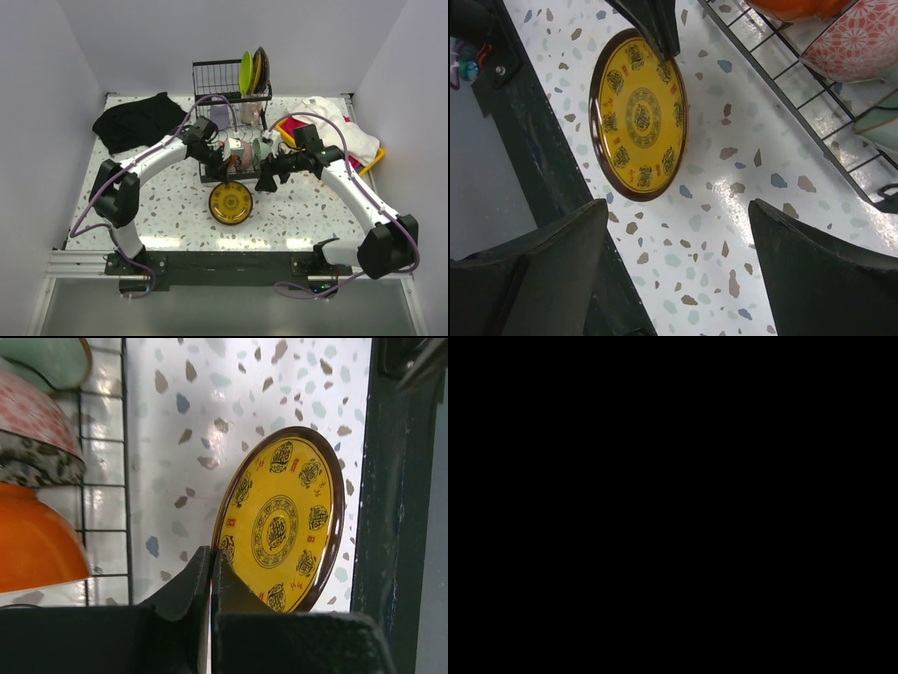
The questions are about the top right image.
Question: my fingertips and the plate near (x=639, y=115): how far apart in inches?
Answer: 5.4

